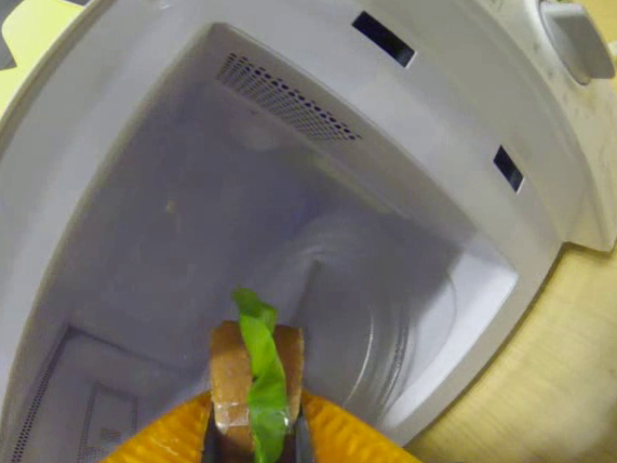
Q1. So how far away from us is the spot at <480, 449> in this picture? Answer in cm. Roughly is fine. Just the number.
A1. 16

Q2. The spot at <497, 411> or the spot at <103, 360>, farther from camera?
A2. spot at <103, 360>

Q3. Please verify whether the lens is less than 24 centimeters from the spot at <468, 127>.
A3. yes

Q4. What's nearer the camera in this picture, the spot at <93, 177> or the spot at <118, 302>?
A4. spot at <93, 177>

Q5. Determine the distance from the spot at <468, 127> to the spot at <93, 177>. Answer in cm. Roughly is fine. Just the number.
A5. 12

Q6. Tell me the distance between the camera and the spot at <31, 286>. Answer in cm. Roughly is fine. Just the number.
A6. 6

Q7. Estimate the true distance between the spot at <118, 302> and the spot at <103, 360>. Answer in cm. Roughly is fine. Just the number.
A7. 8

